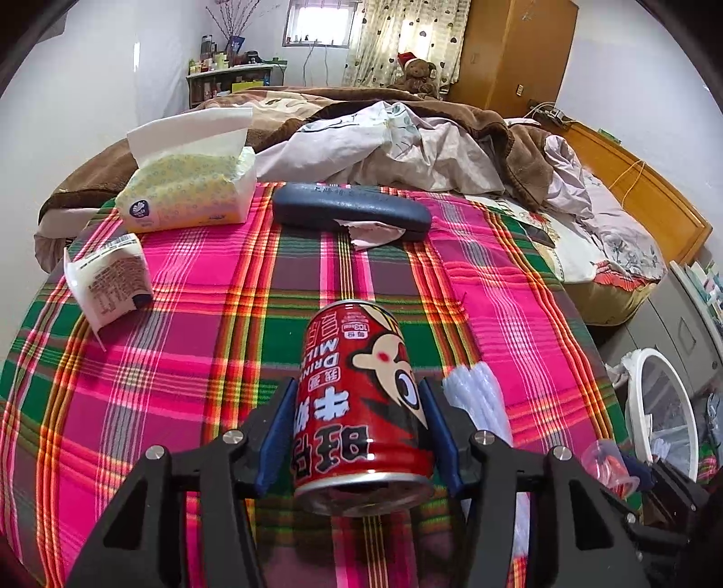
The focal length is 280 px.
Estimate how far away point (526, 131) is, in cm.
72.5
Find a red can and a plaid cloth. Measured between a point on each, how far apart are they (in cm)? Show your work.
Red can: pixel (361, 398), depth ≈ 8.8 cm
Plaid cloth: pixel (190, 362), depth ≈ 14.5 cm
Offset in the image plane ≈ 10.2 cm
Depth offset = 14.5 − 8.8 = 5.7 cm
Straight-line distance = √(offset in the image plane² + depth offset²) = √(10.2² + 5.7²) = 11.7 cm
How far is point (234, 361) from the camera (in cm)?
15.2
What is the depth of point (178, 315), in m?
0.164
